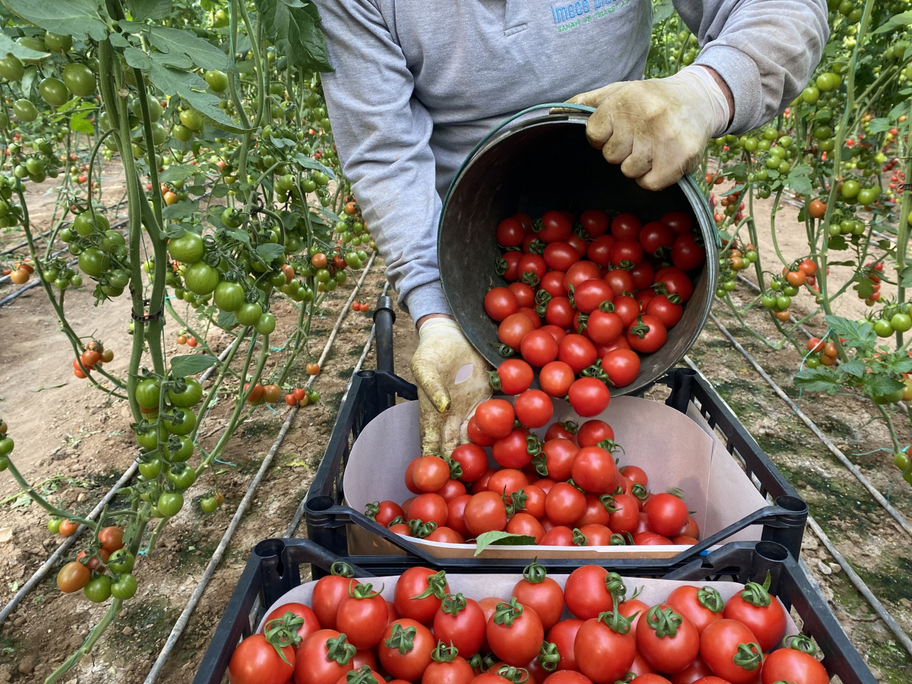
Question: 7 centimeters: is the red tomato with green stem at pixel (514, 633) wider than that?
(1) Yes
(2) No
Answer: (2) No

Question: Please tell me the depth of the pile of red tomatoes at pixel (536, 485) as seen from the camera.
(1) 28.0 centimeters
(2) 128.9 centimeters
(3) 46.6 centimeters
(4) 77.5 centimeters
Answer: (4) 77.5 centimeters

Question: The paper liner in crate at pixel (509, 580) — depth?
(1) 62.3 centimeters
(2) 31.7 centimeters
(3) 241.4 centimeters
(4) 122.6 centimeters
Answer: (1) 62.3 centimeters

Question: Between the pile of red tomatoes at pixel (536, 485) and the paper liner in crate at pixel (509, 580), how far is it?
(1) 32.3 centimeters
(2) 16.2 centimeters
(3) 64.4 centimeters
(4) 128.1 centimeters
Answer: (2) 16.2 centimeters

